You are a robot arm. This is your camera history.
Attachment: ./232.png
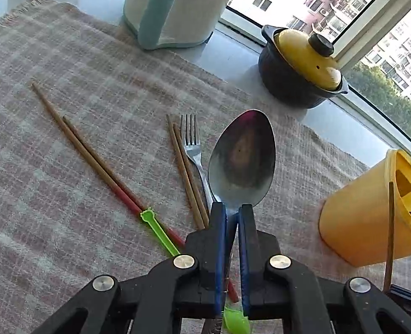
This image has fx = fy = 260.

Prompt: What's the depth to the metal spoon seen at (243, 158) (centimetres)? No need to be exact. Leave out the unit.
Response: 13

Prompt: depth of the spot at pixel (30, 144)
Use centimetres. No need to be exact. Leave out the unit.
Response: 24

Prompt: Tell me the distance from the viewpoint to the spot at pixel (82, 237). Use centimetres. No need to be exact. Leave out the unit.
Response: 23

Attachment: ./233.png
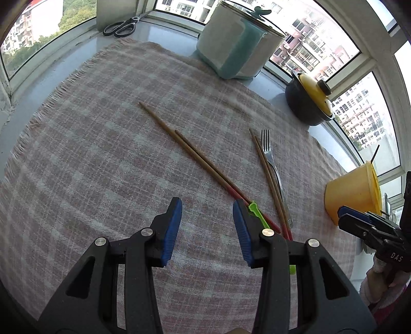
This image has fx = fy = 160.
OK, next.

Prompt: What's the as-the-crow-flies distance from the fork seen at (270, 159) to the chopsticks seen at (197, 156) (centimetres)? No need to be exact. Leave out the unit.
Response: 14

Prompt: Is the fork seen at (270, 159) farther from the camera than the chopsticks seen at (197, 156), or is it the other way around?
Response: fork

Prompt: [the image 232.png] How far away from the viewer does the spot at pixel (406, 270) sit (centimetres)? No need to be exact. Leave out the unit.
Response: 38

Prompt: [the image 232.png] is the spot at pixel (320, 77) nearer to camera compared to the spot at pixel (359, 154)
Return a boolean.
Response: true

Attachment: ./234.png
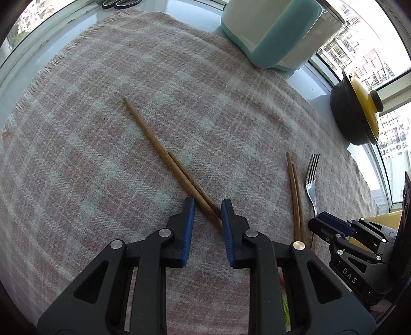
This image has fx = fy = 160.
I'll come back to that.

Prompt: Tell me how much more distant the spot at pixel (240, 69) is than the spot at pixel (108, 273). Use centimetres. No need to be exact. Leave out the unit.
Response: 13

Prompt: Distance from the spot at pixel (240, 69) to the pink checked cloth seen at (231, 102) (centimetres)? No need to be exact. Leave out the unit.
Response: 6

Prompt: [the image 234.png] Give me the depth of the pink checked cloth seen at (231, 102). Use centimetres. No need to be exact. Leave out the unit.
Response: 16

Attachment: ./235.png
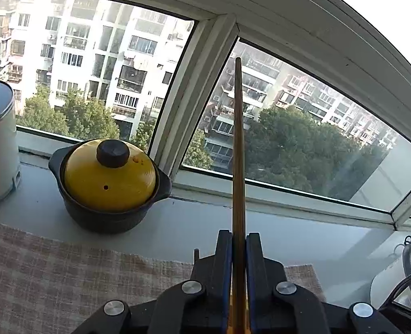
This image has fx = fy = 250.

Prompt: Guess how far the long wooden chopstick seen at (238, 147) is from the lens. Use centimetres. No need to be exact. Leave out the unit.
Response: 15

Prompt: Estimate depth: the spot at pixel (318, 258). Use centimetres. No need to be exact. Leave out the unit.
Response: 50

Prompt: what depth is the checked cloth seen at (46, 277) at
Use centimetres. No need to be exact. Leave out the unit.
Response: 27

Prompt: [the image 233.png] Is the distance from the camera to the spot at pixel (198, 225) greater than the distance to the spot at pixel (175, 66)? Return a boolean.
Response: false

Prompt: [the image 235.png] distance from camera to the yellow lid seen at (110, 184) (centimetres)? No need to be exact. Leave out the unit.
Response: 32

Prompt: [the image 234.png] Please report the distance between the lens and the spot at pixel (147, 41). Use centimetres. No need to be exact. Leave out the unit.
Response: 15

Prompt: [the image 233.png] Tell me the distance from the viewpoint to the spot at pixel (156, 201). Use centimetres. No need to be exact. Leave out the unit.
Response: 17

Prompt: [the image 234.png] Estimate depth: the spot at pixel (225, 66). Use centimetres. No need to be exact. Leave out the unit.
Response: 17

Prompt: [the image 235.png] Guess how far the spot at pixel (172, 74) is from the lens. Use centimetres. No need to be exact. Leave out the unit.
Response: 40

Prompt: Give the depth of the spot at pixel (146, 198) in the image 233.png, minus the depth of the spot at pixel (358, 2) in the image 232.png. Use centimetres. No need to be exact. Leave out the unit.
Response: -21

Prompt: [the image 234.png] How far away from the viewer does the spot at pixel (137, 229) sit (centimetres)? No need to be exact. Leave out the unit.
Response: 11

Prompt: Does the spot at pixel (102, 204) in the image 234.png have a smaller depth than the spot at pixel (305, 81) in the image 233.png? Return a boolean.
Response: true

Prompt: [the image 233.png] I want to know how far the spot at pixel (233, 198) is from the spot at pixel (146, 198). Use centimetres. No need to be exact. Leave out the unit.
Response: 11

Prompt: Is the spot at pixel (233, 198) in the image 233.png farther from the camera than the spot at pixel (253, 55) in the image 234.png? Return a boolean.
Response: true

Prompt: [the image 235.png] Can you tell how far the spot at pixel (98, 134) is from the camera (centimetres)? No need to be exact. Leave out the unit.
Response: 46

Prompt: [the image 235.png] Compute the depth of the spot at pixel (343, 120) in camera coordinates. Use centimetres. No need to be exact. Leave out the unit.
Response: 49

